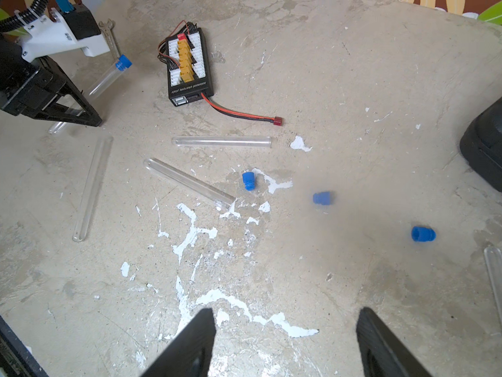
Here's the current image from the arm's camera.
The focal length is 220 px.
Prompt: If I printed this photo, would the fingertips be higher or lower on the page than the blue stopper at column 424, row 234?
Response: In the photo, the fingertips appear lower than the blue stopper at column 424, row 234.

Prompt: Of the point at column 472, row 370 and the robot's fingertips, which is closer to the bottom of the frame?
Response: The point at column 472, row 370 is nearer the bottom of the frame than the robot's fingertips.

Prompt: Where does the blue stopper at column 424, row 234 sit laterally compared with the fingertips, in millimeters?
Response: Looks like 152 mm to the right.

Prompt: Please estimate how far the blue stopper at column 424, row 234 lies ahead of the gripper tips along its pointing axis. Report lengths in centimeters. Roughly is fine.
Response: 14 cm in the pointing direction.

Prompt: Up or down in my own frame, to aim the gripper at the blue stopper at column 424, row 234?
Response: Go down.

